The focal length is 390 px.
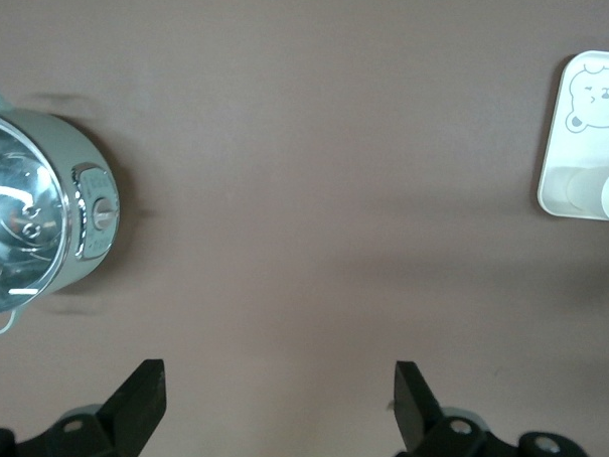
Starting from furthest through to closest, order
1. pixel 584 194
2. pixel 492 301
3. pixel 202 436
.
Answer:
pixel 202 436 > pixel 492 301 > pixel 584 194

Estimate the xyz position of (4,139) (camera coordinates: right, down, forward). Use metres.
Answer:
(-0.374, -0.111, 0.484)

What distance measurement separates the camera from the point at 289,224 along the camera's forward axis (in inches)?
22.56

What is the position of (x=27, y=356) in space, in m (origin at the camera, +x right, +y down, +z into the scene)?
(-0.443, 0.205, 0.615)

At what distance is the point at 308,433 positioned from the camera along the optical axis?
2.073ft

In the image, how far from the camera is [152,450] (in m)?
0.642

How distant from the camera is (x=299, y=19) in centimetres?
52.5

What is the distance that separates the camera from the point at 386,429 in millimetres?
629

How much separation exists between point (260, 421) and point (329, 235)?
12.94 inches

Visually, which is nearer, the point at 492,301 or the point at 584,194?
the point at 584,194

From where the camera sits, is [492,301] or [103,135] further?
[492,301]

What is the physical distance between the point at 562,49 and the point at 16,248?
773mm

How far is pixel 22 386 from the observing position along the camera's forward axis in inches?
24.57

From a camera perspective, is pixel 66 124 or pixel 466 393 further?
pixel 466 393

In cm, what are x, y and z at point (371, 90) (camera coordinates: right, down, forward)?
(9.3, -19.1, 53.9)

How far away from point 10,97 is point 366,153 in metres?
0.508

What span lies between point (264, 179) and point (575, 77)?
44.9 centimetres

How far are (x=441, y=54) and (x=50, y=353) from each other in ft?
2.425

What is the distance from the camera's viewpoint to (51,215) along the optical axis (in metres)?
0.498

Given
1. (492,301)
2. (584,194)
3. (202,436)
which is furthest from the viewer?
(202,436)

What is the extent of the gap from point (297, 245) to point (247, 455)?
370 mm

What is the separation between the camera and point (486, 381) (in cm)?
61.2

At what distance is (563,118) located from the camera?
540 millimetres
